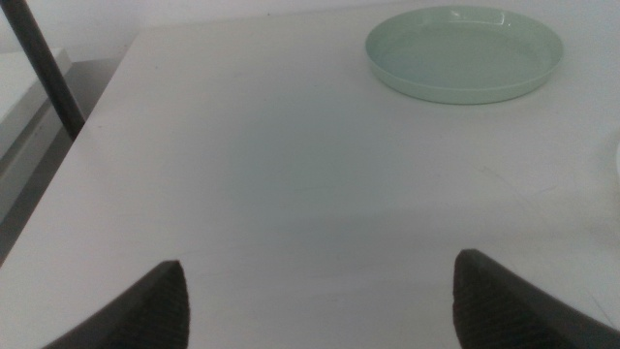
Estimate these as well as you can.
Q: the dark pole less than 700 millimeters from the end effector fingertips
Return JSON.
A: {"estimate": true}
